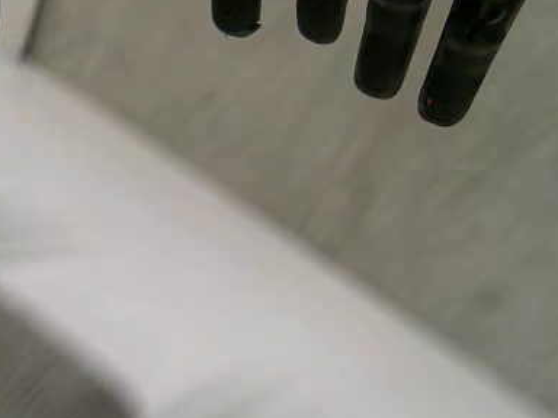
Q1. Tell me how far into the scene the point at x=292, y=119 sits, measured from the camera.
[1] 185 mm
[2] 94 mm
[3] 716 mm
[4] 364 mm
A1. 3

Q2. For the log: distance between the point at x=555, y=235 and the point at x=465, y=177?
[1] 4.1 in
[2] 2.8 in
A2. 1

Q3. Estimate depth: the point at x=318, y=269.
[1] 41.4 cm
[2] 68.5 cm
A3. 2

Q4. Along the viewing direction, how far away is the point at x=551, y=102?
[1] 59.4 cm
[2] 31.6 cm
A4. 1

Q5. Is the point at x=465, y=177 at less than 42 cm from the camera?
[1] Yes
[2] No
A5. 2

